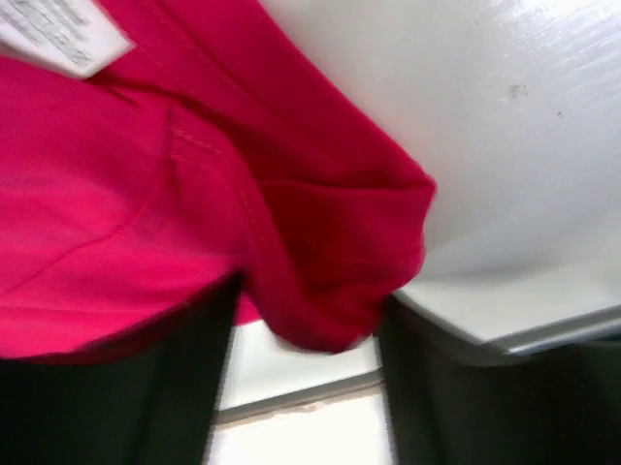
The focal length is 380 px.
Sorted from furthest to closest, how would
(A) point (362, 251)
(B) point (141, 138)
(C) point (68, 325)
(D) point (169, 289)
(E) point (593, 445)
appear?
(C) point (68, 325)
(D) point (169, 289)
(A) point (362, 251)
(B) point (141, 138)
(E) point (593, 445)

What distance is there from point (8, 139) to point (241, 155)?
5.8cm

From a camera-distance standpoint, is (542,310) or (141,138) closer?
(141,138)

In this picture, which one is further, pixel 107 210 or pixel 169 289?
pixel 169 289

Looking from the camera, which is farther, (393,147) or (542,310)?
(542,310)

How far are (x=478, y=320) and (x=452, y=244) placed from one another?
53mm

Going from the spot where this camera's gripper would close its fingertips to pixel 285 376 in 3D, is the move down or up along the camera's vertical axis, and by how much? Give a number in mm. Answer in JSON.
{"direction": "down", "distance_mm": 64}

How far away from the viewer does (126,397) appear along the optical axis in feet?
0.209

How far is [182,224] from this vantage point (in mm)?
117

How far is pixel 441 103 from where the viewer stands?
98 mm

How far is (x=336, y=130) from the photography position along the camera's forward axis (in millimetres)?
99

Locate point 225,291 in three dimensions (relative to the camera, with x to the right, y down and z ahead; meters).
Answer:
(-0.031, 0.020, 0.126)

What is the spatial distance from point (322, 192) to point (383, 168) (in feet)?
0.060

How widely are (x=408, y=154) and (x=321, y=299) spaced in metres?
0.055

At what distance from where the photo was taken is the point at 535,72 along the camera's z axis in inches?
3.61

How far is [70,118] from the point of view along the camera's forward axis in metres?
0.094

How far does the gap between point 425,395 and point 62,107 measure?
10.5cm

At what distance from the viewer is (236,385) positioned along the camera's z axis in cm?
22.7

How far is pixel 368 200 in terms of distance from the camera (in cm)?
11.0

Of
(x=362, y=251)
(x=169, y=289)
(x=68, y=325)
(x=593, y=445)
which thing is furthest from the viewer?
(x=68, y=325)

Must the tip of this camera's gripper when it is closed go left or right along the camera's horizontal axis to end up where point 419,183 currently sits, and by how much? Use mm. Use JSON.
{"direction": "right", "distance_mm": 35}

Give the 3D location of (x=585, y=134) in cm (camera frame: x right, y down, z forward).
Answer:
(7.3, -2.6, 10.3)

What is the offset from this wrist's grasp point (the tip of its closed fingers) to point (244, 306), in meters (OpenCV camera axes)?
(-0.024, 0.011, 0.000)

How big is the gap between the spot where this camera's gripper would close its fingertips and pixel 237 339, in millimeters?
63

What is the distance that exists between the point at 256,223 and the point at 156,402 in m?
0.054

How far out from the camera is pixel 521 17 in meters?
0.084

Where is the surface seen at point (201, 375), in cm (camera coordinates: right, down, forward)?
(-3.2, 3.9, 10.2)
